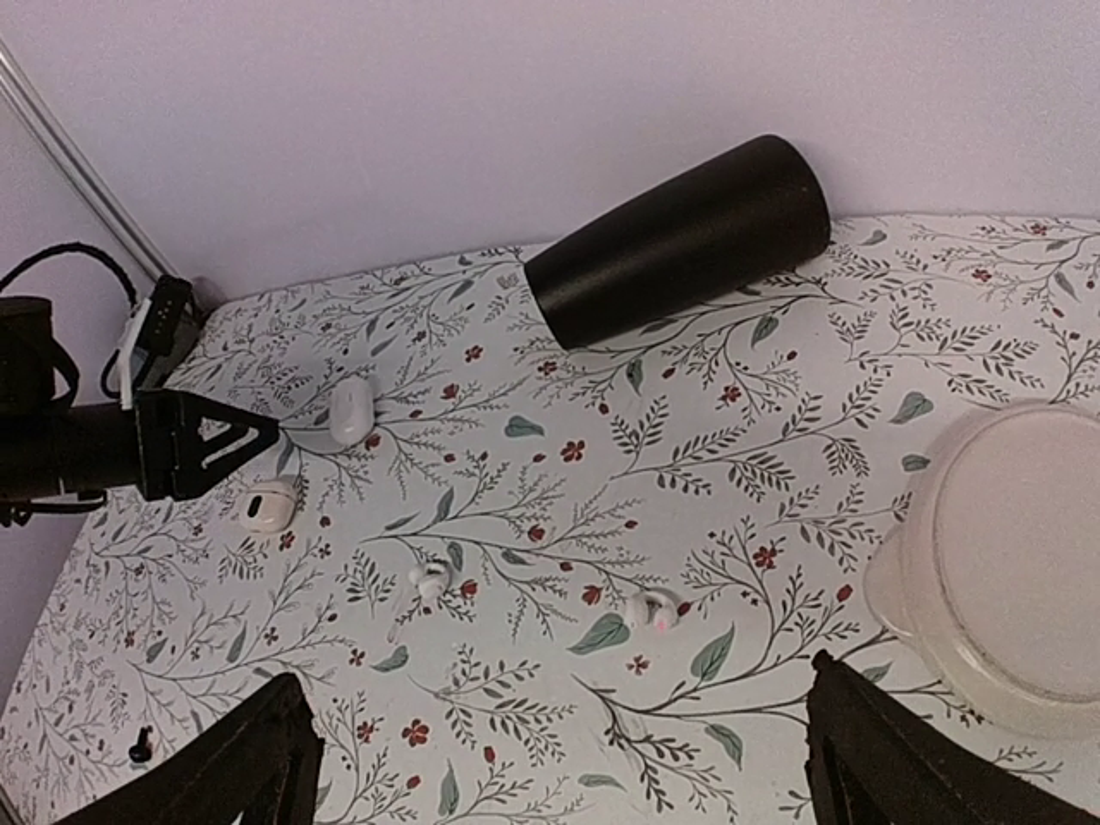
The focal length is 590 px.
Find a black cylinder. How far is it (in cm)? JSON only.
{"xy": [743, 215], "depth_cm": 35.7}
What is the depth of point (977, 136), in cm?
33.0
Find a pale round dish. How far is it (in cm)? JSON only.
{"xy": [987, 580], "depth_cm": 21.2}
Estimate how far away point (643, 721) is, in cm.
26.0
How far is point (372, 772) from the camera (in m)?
0.28
